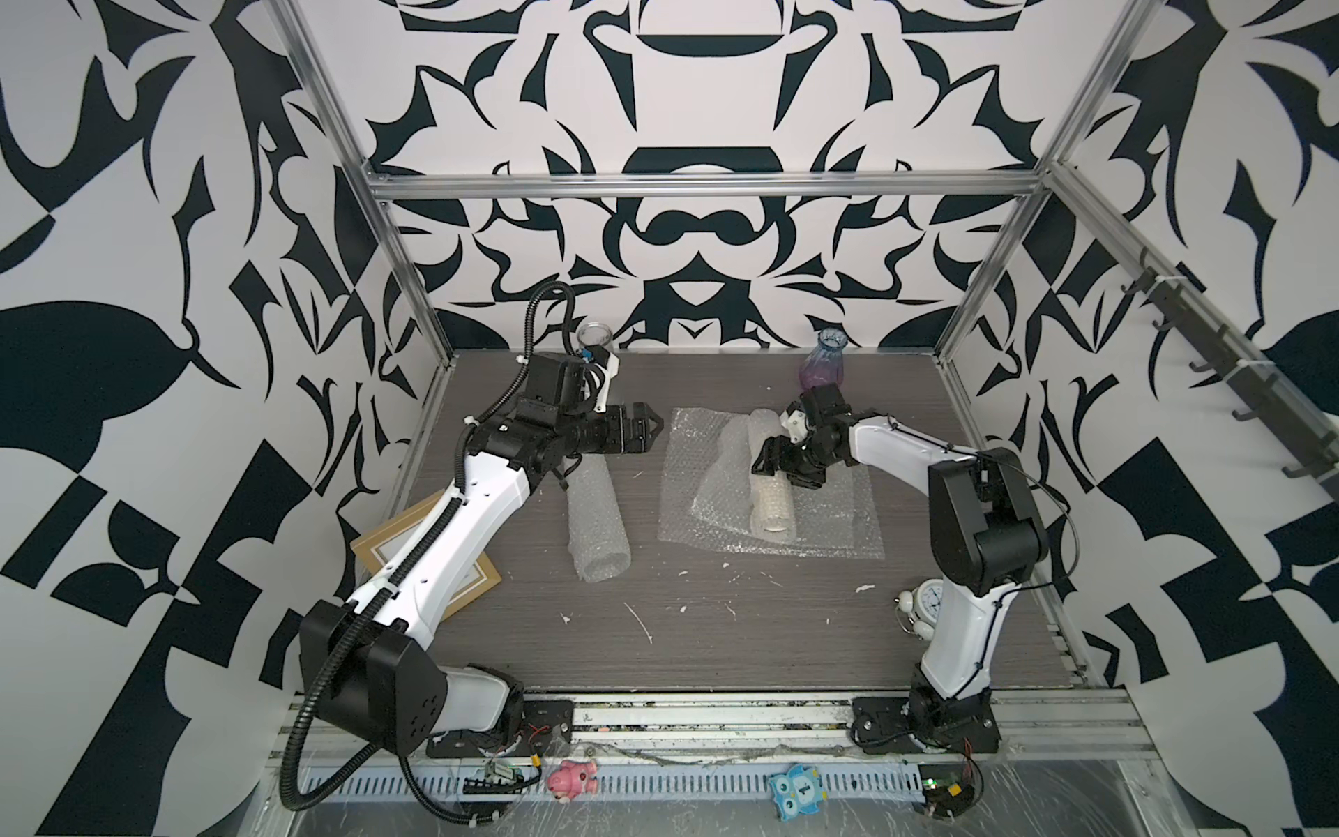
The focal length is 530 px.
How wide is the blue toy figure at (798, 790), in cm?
6.9
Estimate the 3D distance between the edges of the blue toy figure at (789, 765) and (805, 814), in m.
0.056
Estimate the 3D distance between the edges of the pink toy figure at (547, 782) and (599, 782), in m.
0.068
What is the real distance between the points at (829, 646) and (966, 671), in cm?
24.8
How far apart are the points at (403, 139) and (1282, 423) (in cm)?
123.6
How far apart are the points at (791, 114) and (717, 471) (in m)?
0.615
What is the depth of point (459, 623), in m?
0.847
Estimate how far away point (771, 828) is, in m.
0.686
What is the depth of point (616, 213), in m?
1.004
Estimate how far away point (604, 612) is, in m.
0.864
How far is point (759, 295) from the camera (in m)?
1.150
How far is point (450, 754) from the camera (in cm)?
73.1
